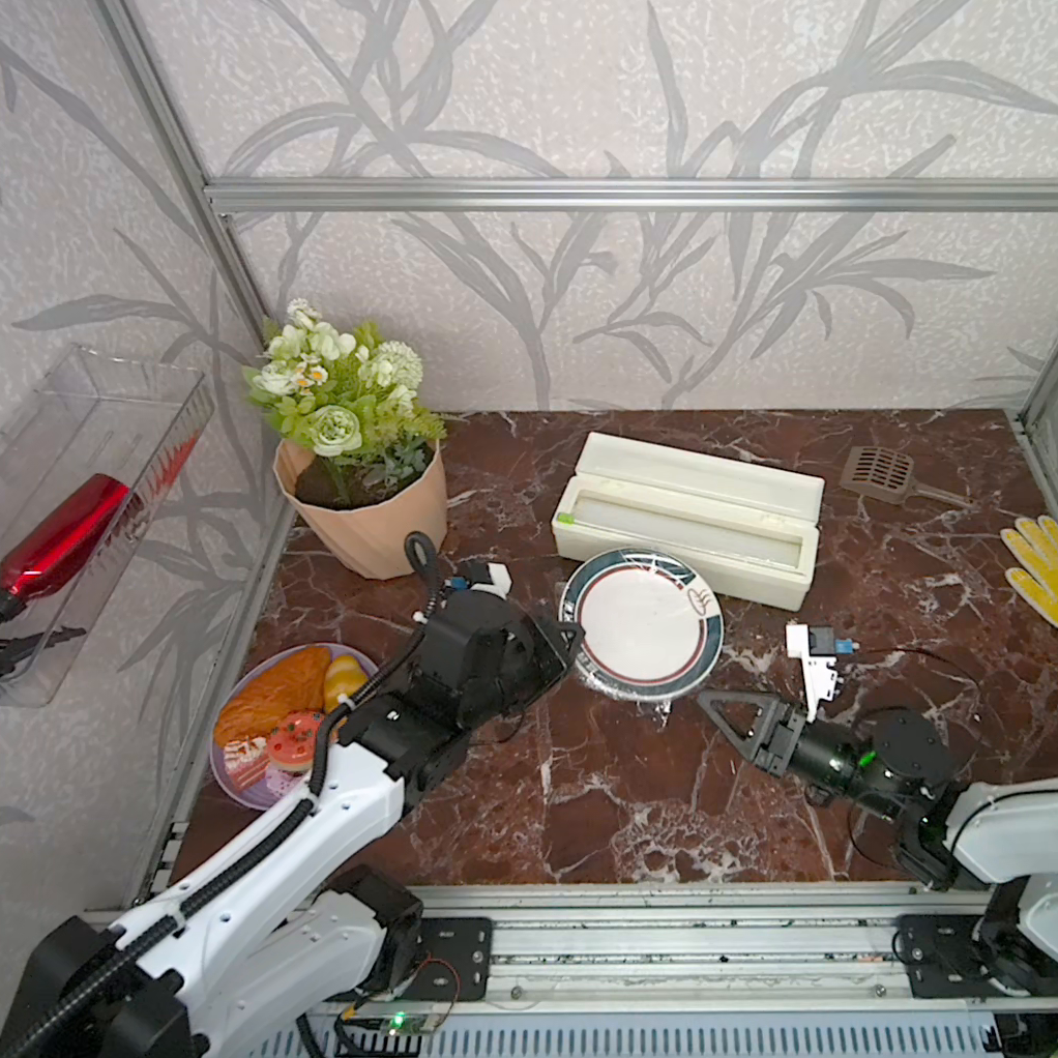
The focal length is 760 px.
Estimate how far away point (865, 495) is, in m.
1.131
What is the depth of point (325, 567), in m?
1.043
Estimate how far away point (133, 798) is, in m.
0.860
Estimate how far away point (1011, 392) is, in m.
1.249
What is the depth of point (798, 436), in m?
1.210
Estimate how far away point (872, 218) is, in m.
1.018
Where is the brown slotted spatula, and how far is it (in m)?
(882, 472), 1.127 m
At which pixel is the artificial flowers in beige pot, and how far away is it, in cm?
(358, 458), 92.8 cm
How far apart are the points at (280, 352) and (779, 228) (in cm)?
64.6
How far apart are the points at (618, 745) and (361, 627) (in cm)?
37.3
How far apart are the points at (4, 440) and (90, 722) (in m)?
0.310
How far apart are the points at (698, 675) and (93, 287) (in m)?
0.756
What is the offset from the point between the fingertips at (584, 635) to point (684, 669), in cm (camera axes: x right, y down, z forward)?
10.7, 3.6, -0.2
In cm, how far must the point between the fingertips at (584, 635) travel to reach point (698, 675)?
12.8
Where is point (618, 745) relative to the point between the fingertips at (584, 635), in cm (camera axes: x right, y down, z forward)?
3.4, 14.7, 8.2
